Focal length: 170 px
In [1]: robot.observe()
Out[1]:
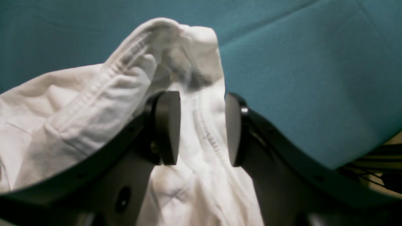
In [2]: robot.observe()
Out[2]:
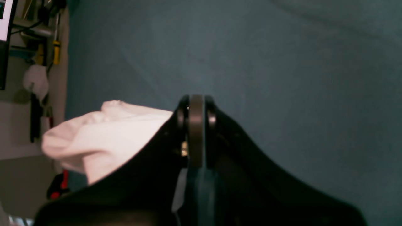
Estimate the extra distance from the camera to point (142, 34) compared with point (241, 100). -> around 4.5in
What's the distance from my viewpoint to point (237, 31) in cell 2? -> around 5.3in
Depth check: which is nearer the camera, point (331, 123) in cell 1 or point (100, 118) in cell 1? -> point (100, 118) in cell 1
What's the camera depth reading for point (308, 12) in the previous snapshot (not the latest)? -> around 7.6in
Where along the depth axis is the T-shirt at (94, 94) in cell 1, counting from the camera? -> around 4.9in
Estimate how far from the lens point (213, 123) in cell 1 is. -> around 6.7in
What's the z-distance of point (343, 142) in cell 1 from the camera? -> around 6.7in
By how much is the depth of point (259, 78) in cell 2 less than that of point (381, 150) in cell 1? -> 1.9in
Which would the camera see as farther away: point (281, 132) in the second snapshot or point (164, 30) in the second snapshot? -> point (164, 30) in the second snapshot
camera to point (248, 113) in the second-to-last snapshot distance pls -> around 3.4in
